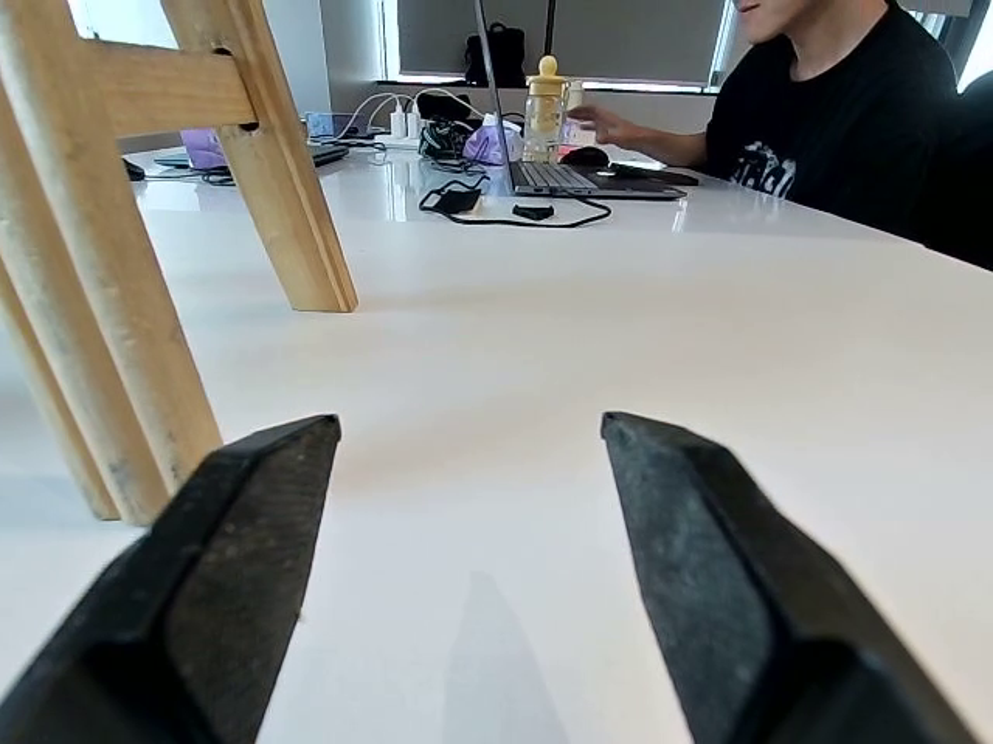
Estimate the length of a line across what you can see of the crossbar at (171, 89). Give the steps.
Physical span ≈ 2.8 cm
Edges: (171, 50), (171, 132)
Span in the image = 132 − 50 = 82 px
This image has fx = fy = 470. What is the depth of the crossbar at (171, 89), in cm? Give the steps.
Depth = focal length × physical span ÷ span in the image = 470 × 2.8 ÷ 82 = 16.0 cm
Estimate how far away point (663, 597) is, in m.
0.074
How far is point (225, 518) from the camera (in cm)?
6.1
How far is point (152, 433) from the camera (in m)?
0.131
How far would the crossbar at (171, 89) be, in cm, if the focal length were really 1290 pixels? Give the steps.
Depth = focal length × physical span ÷ span in the image = 1290 × 2.8 ÷ 82 = 44.0 cm
